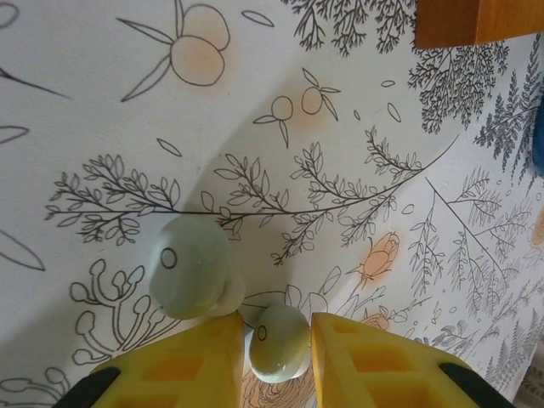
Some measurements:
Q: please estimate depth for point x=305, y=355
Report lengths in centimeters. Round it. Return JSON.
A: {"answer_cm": 10}
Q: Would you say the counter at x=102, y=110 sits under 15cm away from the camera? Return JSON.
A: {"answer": true}
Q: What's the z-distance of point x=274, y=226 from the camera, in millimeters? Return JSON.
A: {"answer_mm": 89}
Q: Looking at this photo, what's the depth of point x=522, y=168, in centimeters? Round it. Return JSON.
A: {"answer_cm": 17}
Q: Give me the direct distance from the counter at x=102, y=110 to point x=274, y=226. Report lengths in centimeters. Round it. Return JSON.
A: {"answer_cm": 5}
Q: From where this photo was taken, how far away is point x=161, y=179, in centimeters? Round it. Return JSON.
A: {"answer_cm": 7}
